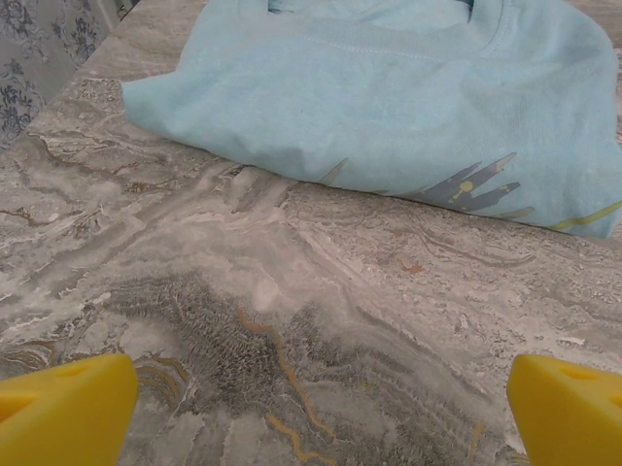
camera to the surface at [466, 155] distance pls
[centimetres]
The camera is 16.5 centimetres from the surface at [466, 155].
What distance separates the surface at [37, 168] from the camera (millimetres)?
About 220 millimetres.
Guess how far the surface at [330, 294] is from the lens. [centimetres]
The surface at [330, 294] sits about 16.4 centimetres away.
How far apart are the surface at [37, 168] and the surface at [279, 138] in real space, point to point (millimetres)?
About 150 millimetres.
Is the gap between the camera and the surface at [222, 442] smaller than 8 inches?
Yep.
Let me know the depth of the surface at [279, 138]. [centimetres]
Its depth is about 18.4 centimetres.
